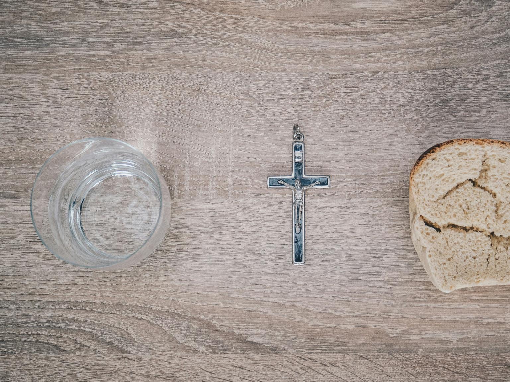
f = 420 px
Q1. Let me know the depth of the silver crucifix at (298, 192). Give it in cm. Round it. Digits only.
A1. 27

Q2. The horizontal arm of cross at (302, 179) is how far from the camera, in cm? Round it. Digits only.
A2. 27

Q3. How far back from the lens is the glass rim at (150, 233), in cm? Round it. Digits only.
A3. 26

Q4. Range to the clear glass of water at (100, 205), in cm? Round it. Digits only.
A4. 28

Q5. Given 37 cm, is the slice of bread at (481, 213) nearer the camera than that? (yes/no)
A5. Yes.

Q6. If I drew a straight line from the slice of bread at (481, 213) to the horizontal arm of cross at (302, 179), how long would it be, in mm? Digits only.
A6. 112

